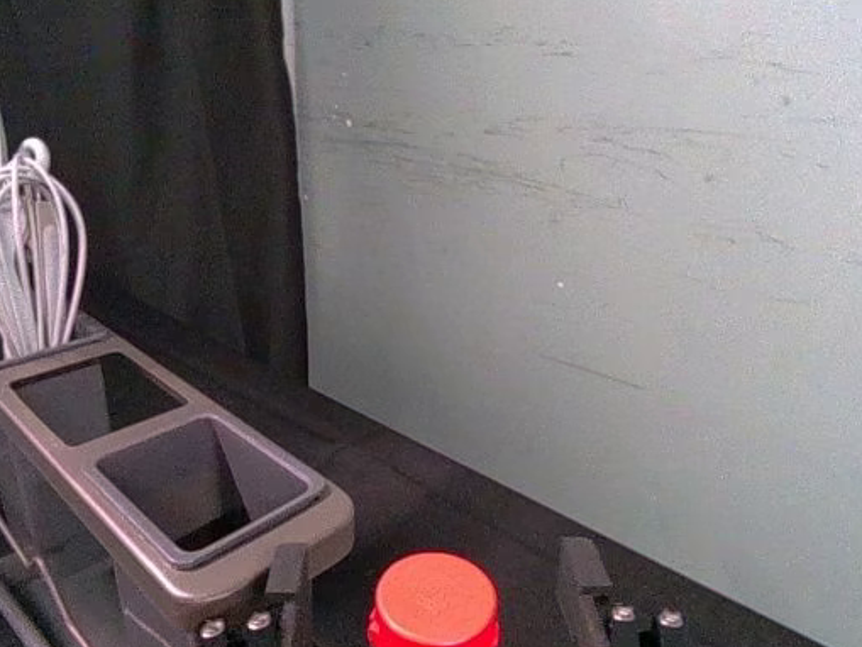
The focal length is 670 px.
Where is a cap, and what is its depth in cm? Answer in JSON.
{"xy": [434, 619], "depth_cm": 15.3}
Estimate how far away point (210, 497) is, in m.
0.25
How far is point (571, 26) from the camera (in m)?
0.64
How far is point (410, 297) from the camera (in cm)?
88.5
